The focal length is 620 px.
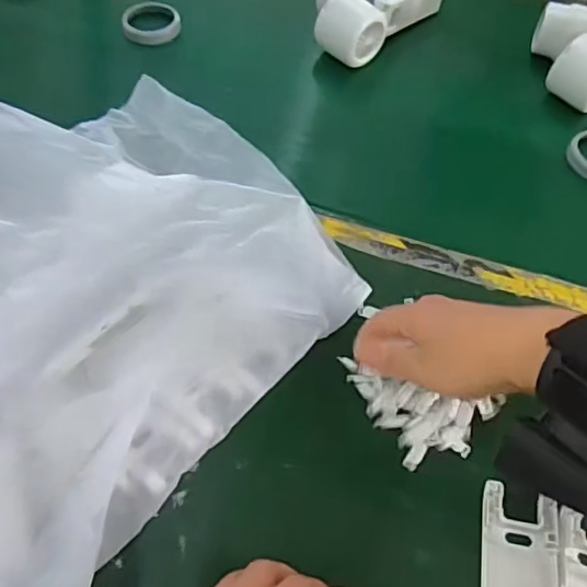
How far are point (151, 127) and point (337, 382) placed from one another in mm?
279

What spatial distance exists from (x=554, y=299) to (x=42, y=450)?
36.4 cm

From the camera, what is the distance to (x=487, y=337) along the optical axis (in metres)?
0.301

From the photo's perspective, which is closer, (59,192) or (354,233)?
(59,192)

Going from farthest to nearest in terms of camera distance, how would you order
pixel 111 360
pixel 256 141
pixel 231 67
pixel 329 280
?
1. pixel 231 67
2. pixel 256 141
3. pixel 329 280
4. pixel 111 360

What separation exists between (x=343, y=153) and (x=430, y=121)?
0.098 meters

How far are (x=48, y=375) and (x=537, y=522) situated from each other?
0.958ft

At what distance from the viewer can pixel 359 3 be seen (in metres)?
0.591

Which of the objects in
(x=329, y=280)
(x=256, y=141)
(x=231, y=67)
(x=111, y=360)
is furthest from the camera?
(x=231, y=67)

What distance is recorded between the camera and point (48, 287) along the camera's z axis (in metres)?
0.384

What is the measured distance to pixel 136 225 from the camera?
410 mm

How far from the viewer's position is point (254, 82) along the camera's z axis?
2.019 ft

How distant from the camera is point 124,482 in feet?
1.155

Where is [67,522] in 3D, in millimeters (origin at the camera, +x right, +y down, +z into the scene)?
(-116, 118, 319)

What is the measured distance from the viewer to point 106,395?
1.190 ft

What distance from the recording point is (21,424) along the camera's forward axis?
0.350 metres

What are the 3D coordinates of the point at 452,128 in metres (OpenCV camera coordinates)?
(0.156, -0.161, 0.601)

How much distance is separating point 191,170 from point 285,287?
6.68 inches

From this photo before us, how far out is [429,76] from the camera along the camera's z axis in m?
0.625

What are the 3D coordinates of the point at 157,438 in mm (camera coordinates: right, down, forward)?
(-80, 85, 362)

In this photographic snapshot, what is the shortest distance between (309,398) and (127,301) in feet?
0.425

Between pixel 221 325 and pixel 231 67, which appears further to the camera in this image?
pixel 231 67

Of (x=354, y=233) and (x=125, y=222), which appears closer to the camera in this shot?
(x=125, y=222)
